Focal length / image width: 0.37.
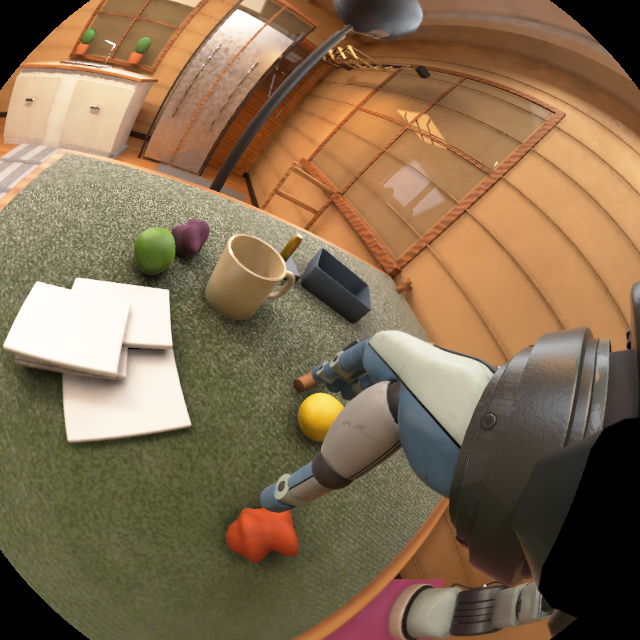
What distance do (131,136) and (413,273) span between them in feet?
12.009

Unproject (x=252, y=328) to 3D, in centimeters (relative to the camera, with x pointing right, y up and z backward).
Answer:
(-9.9, -1.3, -34.0)

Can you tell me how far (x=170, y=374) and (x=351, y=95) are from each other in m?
2.708

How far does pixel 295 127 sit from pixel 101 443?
3.256m

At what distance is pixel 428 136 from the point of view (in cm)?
102.2

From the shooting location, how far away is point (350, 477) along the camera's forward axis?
7.3 centimetres

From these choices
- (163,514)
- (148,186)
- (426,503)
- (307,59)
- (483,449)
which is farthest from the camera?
(307,59)

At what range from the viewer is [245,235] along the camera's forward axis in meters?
0.306

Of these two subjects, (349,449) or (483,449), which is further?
(349,449)

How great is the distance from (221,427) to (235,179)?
3422 mm

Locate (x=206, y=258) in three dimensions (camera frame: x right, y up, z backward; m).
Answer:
(-0.191, 0.103, -0.359)

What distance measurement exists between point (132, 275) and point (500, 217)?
1236 mm

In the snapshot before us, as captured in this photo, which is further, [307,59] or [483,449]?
[307,59]

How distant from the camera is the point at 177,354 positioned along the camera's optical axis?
235 millimetres

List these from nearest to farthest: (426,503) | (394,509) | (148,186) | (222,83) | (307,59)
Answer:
(394,509), (426,503), (148,186), (307,59), (222,83)

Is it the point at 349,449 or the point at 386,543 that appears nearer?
the point at 349,449

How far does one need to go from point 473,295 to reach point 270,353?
901 millimetres

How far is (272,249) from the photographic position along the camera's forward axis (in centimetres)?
33.2

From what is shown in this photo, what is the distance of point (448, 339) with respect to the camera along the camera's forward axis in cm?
91.7

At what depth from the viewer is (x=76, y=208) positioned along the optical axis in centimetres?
20.4

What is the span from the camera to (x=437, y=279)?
98.3 centimetres

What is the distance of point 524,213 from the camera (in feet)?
2.237

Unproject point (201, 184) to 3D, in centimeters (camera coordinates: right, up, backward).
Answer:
(-124.0, 141.8, -198.9)
